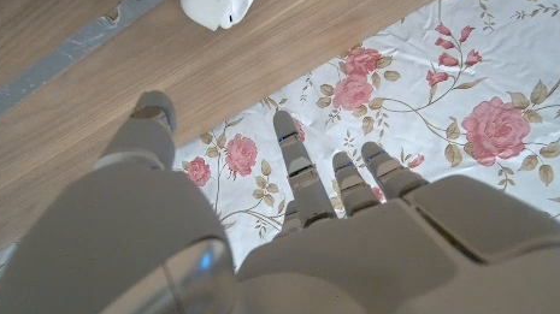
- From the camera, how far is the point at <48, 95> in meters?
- roughly 0.234 m
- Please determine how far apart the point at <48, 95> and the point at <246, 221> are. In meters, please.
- roughly 0.307 m
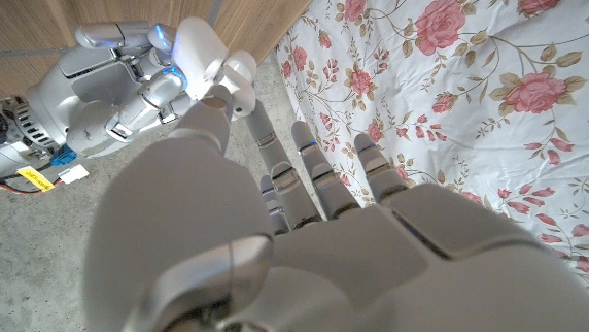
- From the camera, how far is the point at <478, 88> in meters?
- roughly 0.421 m
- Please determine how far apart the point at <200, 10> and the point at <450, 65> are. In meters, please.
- roughly 0.491 m
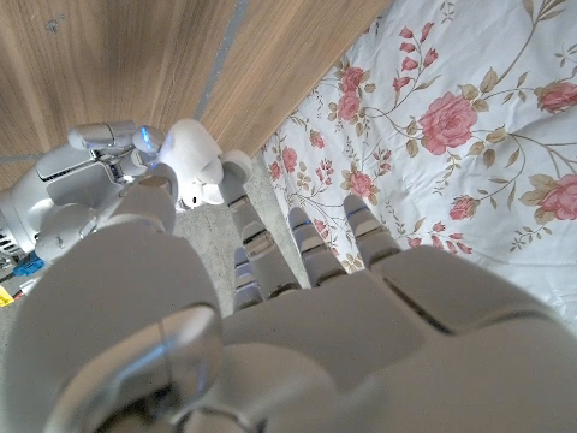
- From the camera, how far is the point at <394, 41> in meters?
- roughly 0.497 m
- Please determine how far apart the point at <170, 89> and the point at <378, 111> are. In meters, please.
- roughly 0.386 m
